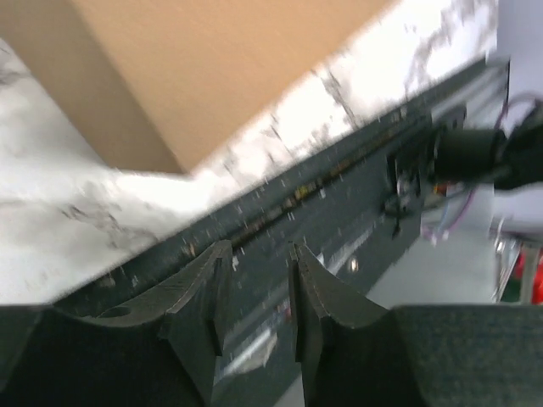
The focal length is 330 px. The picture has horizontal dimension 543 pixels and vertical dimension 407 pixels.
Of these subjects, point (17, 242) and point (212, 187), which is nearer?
point (17, 242)

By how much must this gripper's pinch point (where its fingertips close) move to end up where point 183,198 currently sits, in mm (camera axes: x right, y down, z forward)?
(-38, -23, 15)

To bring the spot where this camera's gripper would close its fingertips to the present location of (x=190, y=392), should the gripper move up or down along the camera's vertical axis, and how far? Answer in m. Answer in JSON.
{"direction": "down", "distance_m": 0.027}

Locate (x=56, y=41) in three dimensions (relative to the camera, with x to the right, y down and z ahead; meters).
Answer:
(-0.059, -0.045, 0.089)

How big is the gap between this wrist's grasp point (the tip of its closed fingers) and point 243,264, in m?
0.052

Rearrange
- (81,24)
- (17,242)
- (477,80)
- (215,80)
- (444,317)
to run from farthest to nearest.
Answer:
(477,80) → (17,242) → (215,80) → (81,24) → (444,317)

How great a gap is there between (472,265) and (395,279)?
1.011ft

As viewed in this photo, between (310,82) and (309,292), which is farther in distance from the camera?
(310,82)

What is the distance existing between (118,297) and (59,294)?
0.028 m

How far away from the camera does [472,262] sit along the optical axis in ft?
1.873

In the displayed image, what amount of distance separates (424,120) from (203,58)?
326 mm

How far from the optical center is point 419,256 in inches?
15.48

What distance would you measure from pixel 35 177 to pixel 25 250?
0.089ft

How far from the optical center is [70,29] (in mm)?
79

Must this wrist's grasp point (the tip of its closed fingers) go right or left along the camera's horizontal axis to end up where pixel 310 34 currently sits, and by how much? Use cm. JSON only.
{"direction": "right", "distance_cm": 2.0}

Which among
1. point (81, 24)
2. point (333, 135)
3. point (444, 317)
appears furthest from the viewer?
point (333, 135)

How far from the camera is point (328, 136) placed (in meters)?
0.240

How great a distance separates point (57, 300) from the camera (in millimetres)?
132

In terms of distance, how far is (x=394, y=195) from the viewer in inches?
12.57

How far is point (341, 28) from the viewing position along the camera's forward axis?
0.425 feet

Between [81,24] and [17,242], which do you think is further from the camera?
[17,242]

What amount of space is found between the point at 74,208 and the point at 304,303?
0.099 metres

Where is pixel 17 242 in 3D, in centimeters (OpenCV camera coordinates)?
(-9.3, 1.3, 11.9)

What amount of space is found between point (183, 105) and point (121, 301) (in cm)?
10.8

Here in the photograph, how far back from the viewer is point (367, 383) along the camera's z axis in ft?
0.141

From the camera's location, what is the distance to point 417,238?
0.381 metres

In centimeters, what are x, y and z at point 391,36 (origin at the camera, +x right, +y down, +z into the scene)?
(10.1, -14.8, 28.4)
